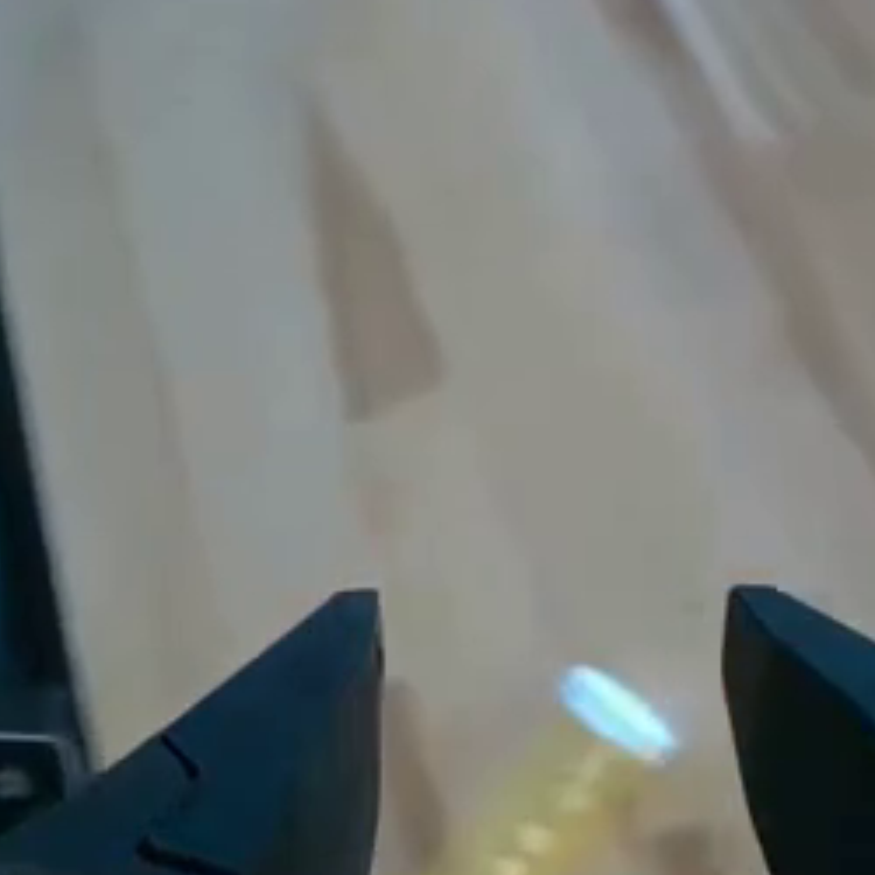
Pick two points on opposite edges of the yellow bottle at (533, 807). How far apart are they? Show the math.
Physical span ≈ 2.6 cm
Opposite edges: (500, 783), (593, 852)
Span in the image = √((593 - 500)² + (852 - 783)²) = 116 px
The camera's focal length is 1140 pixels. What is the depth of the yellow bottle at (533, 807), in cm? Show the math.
Distance from the camera = focal length · physical span / span in the image = 1140 · 2.6 / 116 = 25.6 cm
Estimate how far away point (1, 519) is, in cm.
34.3
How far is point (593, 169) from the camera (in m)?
0.306
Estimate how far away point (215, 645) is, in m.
0.304
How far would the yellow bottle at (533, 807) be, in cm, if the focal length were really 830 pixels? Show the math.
Distance from the camera = focal length · physical span / span in the image = 830 · 2.6 / 116 = 18.6 cm
